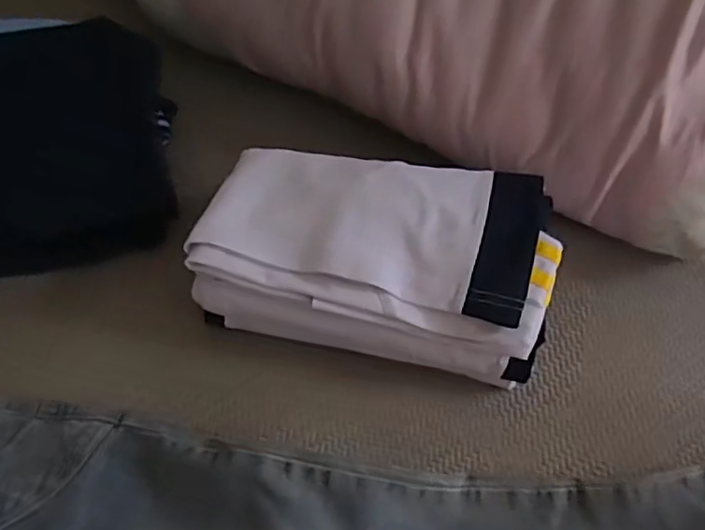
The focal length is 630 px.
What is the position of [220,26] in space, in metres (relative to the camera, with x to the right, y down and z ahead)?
(-0.128, -0.230, 0.608)

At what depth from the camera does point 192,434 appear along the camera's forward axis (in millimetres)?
451

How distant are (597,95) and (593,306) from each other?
16.9cm

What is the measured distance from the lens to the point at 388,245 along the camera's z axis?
44.8 centimetres

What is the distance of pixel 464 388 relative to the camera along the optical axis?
0.481 m

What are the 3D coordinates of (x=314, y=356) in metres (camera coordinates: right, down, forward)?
(-0.030, 0.073, 0.503)

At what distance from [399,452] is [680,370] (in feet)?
0.744

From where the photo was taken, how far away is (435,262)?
44.0 centimetres

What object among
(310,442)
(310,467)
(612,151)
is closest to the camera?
(310,467)

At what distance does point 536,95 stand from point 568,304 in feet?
0.554

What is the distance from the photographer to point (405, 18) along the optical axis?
51.8 centimetres

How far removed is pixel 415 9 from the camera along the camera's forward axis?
1.689 feet

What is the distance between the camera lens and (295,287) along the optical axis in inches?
17.29

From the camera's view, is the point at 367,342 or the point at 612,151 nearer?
the point at 367,342

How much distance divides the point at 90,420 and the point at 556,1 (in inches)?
18.71

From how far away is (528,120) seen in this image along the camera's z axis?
0.498 meters

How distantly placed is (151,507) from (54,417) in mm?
110

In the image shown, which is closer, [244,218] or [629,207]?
[244,218]

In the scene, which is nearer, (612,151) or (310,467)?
(310,467)

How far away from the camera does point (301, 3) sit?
0.554 m

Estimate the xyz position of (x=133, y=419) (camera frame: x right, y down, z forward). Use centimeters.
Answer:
(-16.3, 11.5, 46.9)

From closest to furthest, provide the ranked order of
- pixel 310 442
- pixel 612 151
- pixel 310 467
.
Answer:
pixel 310 467, pixel 310 442, pixel 612 151

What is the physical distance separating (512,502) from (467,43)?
34.8cm
